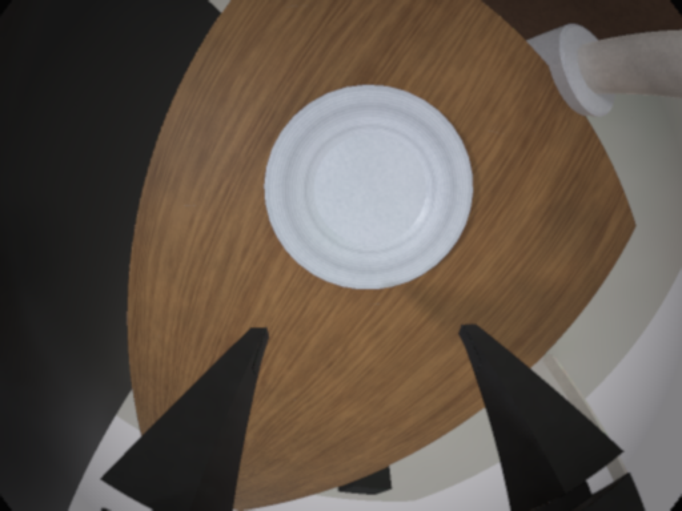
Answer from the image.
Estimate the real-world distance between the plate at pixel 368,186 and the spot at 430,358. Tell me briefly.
About 7.5 inches apart.
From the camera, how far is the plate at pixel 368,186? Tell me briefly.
The depth is 6.9 inches.
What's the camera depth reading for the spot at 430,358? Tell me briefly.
Roughly 9.9 inches.
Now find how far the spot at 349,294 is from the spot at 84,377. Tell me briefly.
~42.3 inches
